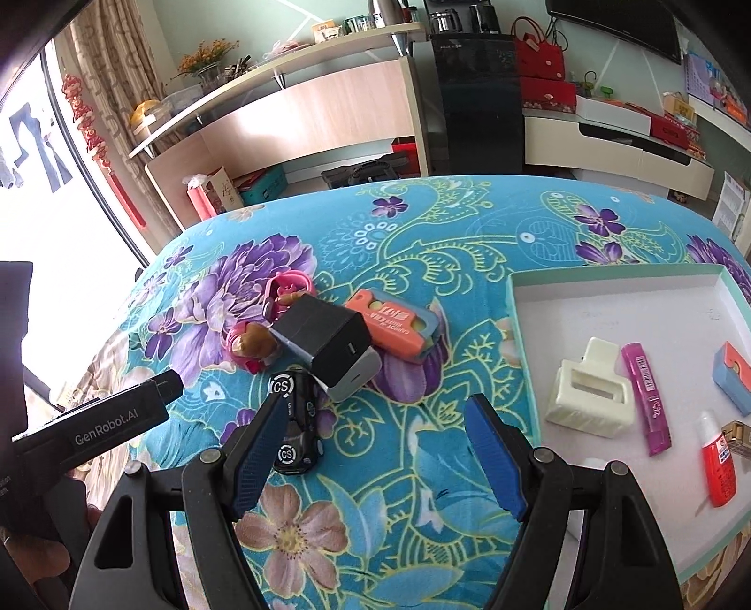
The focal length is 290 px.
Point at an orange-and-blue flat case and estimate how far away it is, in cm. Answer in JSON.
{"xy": [397, 326], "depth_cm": 19.3}
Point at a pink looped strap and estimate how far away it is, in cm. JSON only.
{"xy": [291, 284], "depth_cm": 27.0}
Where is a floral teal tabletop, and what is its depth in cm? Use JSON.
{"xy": [423, 516], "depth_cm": 12.8}
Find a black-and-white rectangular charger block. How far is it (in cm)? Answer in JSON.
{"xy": [331, 345], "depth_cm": 15.7}
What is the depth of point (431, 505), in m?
0.13
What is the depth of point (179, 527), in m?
0.14
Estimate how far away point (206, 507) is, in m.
0.05
